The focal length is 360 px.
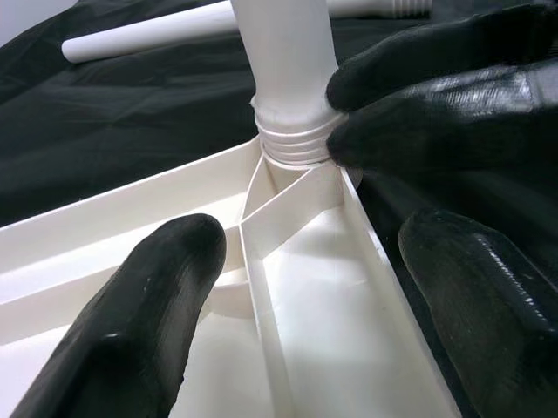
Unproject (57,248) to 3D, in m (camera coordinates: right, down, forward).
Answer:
(-0.145, 0.025, 0.225)

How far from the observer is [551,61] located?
0.082 meters

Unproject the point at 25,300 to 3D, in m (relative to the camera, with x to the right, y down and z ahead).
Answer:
(-0.134, 0.048, 0.182)

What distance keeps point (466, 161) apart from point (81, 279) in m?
0.186

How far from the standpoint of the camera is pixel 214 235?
9.6 cm

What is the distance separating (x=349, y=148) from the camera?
4.77 inches

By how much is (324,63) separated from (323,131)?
0.027 m

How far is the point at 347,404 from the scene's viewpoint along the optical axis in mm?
129

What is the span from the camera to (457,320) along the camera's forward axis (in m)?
0.072

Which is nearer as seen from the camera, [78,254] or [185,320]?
[185,320]

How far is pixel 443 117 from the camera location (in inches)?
3.54

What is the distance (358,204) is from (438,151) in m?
0.068

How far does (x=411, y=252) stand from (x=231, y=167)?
5.57 inches

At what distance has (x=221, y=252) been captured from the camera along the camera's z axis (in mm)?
101

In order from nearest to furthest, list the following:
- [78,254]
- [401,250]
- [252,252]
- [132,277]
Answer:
[132,277]
[401,250]
[252,252]
[78,254]

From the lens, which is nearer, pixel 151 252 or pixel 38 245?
pixel 151 252

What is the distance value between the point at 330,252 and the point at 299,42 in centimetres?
9.6

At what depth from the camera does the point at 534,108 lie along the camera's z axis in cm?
8.2

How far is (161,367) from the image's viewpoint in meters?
0.063

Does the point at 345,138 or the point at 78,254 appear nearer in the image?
the point at 345,138

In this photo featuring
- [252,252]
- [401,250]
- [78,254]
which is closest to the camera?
[401,250]

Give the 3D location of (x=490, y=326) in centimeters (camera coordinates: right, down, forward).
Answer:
(3.8, 2.1, 6.3)
